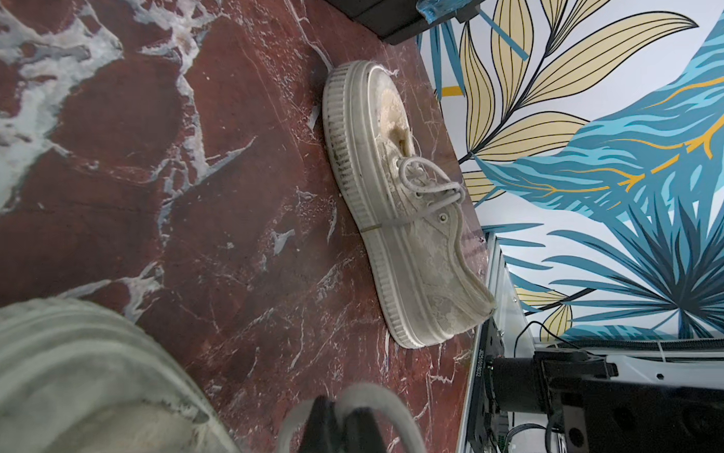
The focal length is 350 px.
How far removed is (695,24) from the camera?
0.490m

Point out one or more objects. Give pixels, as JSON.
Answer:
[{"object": "pale lace", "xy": [386, 405]}]

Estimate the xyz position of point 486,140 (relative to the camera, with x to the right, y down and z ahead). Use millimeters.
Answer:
(230, -152, 668)

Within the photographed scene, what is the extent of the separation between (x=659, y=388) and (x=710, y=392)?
1.1cm

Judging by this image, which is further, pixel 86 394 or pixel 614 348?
pixel 614 348

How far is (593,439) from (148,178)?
210 millimetres

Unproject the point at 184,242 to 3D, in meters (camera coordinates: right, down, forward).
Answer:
(-0.092, 0.007, 0.175)

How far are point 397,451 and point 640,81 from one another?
23.20 inches

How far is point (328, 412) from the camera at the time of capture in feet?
0.282

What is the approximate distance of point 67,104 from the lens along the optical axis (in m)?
0.139

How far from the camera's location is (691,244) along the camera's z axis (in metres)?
0.625

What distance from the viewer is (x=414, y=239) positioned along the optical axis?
0.967 ft

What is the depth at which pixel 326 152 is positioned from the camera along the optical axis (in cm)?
29.6

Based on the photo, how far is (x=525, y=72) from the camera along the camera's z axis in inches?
23.24

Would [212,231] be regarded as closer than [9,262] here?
No

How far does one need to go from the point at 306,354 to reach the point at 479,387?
0.322 m

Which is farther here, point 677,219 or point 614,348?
point 614,348

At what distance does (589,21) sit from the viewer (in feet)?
1.733
